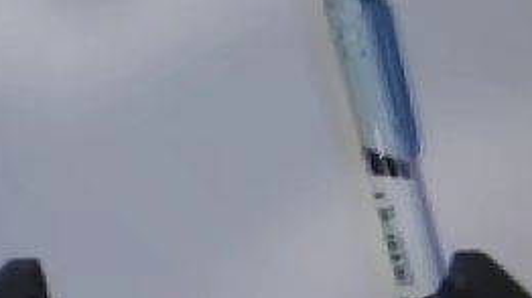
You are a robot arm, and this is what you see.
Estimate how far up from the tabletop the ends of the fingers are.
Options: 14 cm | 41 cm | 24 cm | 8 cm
14 cm
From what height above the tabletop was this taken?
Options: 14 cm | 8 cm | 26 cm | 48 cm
26 cm
